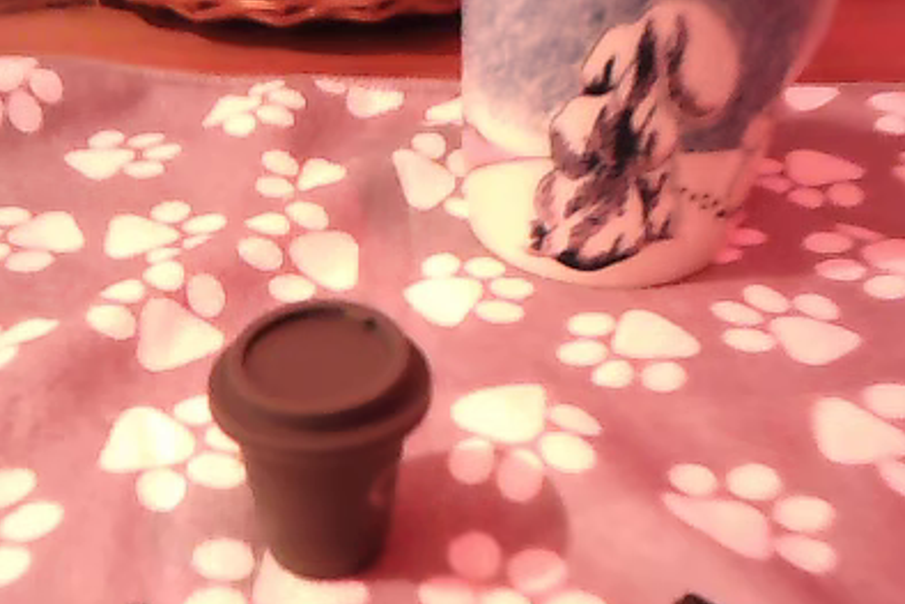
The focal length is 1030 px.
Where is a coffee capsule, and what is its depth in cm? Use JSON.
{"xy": [320, 430], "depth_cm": 15.6}
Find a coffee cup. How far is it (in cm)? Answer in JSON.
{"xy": [646, 63], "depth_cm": 21.9}
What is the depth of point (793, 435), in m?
0.213
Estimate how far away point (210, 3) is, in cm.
37.8
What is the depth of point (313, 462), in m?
0.158
